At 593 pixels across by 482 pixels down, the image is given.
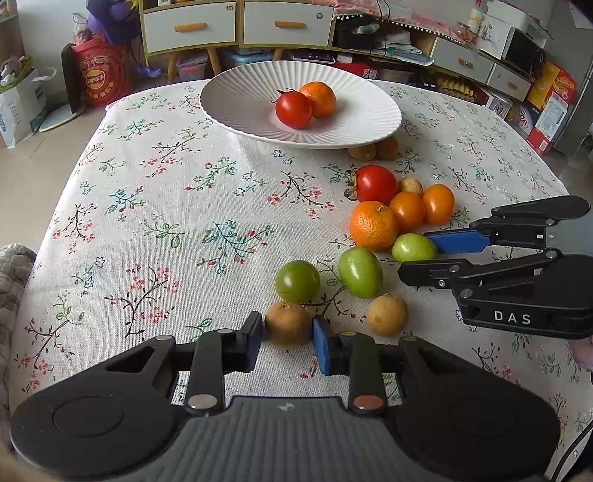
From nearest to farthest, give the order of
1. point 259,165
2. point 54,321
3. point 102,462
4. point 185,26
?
point 102,462
point 54,321
point 259,165
point 185,26

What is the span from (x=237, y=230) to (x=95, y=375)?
14.9cm

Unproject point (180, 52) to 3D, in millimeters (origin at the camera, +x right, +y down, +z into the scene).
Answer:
(-472, -798, 911)

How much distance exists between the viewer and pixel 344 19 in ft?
2.901

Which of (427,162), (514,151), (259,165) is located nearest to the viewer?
(259,165)

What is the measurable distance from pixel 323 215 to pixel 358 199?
32 millimetres

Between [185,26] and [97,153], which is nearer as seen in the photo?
[97,153]

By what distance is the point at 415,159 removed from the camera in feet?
0.922

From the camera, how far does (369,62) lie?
1086 millimetres

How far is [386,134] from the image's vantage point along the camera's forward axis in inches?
8.83

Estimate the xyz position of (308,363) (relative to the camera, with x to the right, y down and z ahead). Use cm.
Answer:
(0.7, 6.9, 14.9)

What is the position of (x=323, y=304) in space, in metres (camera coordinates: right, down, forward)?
(0.017, 0.040, 0.174)

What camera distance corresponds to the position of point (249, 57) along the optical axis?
1.008m

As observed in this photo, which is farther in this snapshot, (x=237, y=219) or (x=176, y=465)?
(x=237, y=219)

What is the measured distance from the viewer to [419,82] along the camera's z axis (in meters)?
1.157

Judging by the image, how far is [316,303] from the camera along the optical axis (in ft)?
0.570

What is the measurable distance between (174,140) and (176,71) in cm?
101.5

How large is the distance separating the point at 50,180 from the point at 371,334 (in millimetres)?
1043

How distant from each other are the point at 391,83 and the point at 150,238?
447 mm

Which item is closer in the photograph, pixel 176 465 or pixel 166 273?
pixel 176 465

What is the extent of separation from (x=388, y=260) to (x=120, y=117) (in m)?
0.361

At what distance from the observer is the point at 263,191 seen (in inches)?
8.88

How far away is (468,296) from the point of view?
0.117 metres
